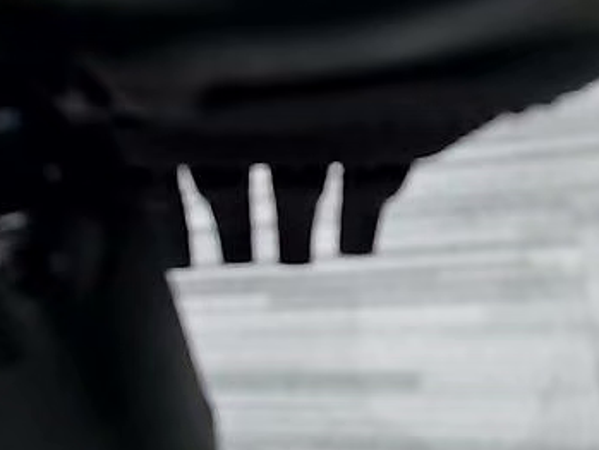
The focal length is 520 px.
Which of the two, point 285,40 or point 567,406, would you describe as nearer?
point 285,40

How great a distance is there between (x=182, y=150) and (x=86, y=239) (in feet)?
0.056

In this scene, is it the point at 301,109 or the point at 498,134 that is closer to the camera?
the point at 301,109

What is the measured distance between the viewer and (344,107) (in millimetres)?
65

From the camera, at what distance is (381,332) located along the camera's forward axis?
61.4 centimetres

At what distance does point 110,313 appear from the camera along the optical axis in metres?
0.070

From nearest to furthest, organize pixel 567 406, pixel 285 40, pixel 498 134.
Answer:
1. pixel 285 40
2. pixel 567 406
3. pixel 498 134

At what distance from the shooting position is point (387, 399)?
586 mm

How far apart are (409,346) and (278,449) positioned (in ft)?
0.649

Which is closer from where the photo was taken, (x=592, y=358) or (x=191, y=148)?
(x=191, y=148)

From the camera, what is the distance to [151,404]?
77 millimetres

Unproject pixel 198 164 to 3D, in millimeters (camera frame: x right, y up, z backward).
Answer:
(-15, 9, -74)

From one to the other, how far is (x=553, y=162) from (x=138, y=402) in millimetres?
656

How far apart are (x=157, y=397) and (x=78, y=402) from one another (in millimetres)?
13

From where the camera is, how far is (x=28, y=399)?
65 mm

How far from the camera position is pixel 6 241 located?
0.196 ft

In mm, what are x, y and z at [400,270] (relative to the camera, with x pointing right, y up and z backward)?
(124, -56, -634)

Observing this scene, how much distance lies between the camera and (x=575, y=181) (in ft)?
2.030

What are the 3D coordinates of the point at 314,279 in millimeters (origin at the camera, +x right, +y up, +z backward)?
(19, -70, -659)

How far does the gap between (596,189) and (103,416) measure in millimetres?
657

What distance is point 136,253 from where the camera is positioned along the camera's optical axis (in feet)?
0.238

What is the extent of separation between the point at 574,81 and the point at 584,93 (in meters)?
0.680

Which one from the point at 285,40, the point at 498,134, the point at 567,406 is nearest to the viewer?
the point at 285,40
